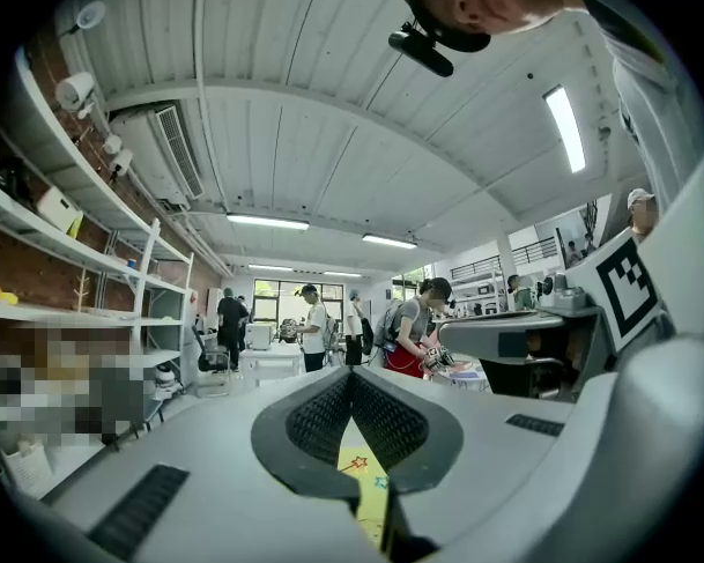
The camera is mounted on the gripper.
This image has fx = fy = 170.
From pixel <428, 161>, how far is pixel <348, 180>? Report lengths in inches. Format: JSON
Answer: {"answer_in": 44.3}
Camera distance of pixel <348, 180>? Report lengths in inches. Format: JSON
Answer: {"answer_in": 91.5}
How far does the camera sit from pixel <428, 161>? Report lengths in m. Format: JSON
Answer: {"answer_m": 1.901}
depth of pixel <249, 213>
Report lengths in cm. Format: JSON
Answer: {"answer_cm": 270.2}
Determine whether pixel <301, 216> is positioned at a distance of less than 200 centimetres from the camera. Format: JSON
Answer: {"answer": false}
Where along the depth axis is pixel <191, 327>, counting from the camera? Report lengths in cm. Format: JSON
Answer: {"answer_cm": 201.5}
